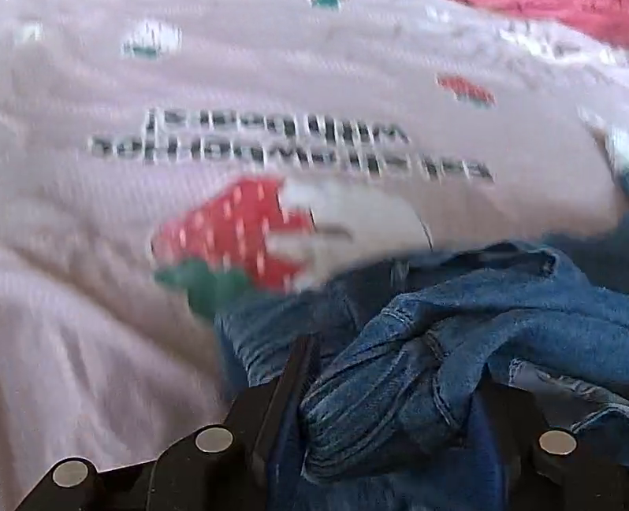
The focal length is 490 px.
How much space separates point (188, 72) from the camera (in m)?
0.364

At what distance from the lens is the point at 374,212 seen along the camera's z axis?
28.3 cm

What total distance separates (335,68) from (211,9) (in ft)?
0.629

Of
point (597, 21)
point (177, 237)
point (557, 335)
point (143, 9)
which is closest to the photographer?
point (557, 335)

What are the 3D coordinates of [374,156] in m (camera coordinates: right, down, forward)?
(0.040, -0.067, 0.323)

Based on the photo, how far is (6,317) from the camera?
186mm

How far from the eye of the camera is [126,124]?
307 millimetres

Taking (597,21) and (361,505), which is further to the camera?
(597,21)

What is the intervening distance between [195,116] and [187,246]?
0.405ft

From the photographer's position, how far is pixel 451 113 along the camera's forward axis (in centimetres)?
38.6

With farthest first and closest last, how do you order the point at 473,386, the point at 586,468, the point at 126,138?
the point at 126,138
the point at 473,386
the point at 586,468

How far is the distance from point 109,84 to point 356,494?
33.6 centimetres

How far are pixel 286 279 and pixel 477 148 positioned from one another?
0.670ft

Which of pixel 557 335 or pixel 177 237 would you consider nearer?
pixel 557 335

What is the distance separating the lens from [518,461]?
0.072 meters

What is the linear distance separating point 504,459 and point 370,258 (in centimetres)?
18.4

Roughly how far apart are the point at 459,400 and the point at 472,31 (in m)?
0.594

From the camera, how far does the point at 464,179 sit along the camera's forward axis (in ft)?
1.049

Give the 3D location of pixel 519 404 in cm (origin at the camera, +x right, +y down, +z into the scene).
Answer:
(4.0, 3.0, 8.7)

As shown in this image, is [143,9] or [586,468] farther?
[143,9]

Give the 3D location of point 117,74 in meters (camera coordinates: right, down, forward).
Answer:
(-0.164, -0.142, 0.351)

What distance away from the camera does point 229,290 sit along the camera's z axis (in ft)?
0.730

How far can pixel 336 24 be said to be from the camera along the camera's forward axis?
49.9cm
